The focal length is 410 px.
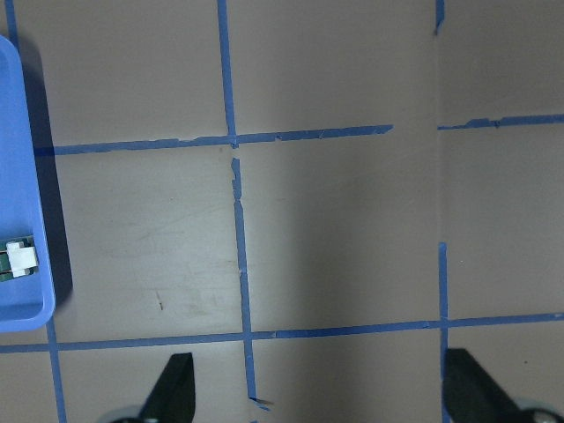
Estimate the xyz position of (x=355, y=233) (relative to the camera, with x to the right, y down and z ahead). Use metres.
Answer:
(0.085, 0.025, 0.488)

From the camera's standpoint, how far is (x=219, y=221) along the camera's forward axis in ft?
1.594

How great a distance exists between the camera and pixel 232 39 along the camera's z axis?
0.461 m

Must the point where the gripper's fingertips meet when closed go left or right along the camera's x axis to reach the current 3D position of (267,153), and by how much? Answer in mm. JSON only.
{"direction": "left", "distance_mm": 32}

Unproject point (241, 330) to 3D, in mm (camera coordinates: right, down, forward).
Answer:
(-53, 144, 502)

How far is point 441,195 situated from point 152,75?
0.363m

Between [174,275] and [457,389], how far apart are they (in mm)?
408

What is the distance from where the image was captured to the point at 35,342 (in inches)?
19.83

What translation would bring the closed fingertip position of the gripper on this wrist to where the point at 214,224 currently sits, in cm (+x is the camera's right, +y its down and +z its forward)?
(-9.6, -4.4, 32.6)

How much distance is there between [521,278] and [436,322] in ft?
0.376

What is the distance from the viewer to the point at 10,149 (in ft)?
1.558

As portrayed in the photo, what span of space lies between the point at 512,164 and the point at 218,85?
1.162ft

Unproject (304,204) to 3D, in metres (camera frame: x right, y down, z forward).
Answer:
(0.024, -0.010, 0.483)

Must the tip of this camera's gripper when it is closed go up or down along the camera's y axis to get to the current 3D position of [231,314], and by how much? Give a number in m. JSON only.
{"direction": "down", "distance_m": 0.066}

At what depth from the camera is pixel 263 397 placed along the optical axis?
1.681 feet

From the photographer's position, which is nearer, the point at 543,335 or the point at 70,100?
the point at 70,100

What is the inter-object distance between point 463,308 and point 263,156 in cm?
30.5

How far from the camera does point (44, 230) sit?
0.458 m

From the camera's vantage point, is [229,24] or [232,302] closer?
[229,24]

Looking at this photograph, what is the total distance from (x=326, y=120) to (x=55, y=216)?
34.0 centimetres

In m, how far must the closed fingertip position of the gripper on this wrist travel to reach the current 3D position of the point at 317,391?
0.390

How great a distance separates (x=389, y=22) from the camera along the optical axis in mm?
459

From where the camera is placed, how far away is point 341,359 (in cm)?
50.6

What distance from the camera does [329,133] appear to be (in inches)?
18.65
